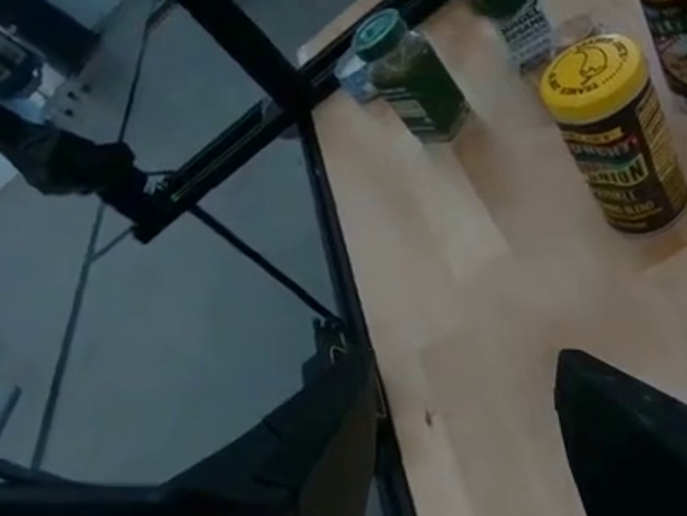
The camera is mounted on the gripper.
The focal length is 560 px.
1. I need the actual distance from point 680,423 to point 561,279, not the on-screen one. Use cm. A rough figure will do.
Around 28 cm.
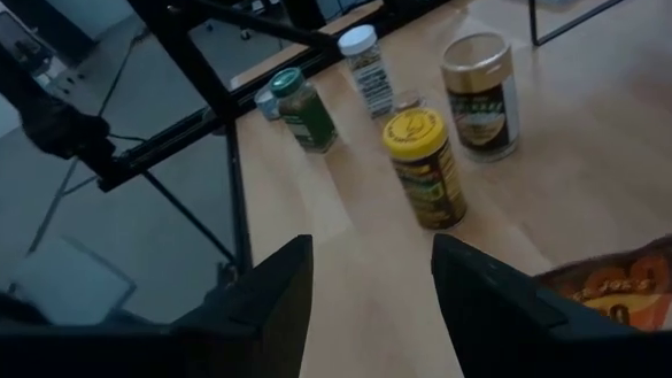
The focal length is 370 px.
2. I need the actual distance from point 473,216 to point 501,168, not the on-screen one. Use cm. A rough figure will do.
Around 6 cm.
